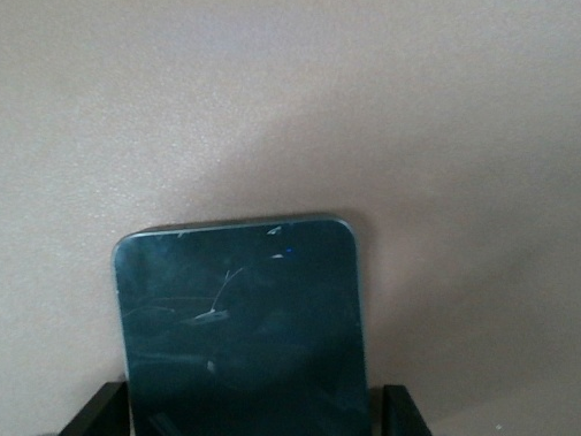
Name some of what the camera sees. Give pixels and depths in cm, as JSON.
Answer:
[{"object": "black glossy phone", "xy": [244, 347], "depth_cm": 13.5}]

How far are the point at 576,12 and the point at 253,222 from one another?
0.117m

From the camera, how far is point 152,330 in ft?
0.445

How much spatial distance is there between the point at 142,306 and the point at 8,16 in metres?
0.101

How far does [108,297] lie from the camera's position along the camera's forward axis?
14.5 cm

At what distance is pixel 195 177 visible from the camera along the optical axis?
0.466 feet

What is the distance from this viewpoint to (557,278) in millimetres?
140

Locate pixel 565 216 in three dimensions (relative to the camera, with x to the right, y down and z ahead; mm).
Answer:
(86, 0, 138)

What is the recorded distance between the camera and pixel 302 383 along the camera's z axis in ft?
0.443

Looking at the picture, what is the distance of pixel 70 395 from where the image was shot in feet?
0.485

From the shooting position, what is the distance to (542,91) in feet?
0.448

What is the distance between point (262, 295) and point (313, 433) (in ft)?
0.153

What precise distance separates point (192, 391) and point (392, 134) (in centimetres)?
10.1

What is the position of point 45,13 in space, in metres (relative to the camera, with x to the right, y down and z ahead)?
(-0.077, -0.064, 0.141)

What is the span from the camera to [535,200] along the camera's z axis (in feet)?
0.454
